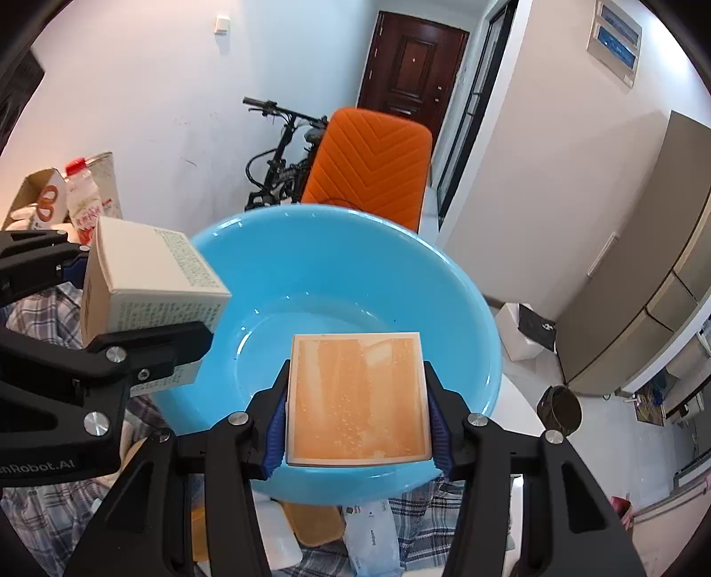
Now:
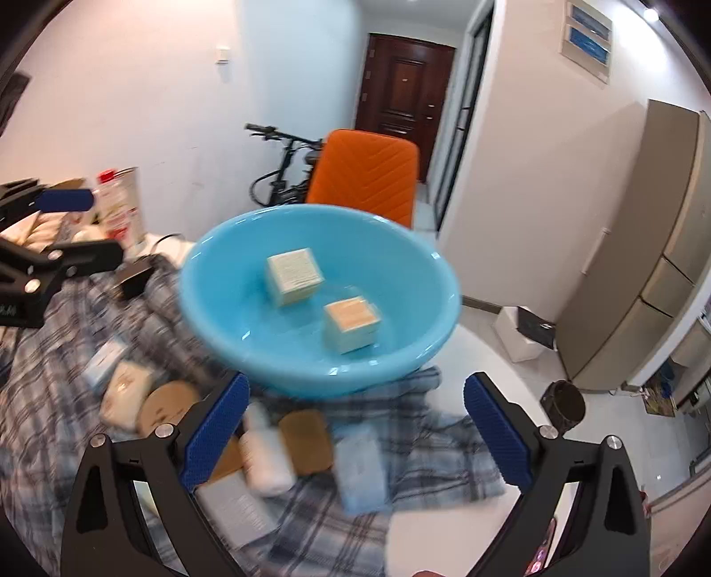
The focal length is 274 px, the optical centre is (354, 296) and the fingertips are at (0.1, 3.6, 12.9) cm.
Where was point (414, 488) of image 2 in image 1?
[426, 548]
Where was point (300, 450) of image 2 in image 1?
[306, 523]
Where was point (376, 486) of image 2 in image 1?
[390, 556]
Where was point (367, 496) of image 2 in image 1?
[380, 566]
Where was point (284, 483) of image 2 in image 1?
[292, 565]
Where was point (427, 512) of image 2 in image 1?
[436, 568]
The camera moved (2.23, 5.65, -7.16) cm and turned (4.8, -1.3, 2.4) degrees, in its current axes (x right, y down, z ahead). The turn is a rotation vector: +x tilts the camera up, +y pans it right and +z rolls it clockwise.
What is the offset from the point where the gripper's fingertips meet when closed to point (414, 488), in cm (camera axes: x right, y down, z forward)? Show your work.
Same point in image 1: (426, 548)
Lens distortion: too large to triangulate
Estimated depth ≈ 21.5 cm
Right of the camera ≈ 5.9 cm
Down from the camera ≈ 18.7 cm
Offset = (right, down, depth) − fingertips = (5.9, 18.7, 21.5) − (0.1, 3.6, 12.9) = (5.8, 15.1, 8.6) cm
Between the fingers? no
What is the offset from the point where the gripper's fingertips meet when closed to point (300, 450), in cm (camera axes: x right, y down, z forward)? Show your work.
Same point in image 1: (306, 523)
Lens distortion: too large to triangulate
Estimated depth ≈ 21.7 cm
Right of the camera ≈ -4.9 cm
Down from the camera ≈ 14.0 cm
Offset = (right, down, depth) − fingertips = (-4.9, 14.0, 21.7) − (0.1, 3.6, 12.9) = (-5.0, 10.4, 8.8) cm
Between the fingers? no
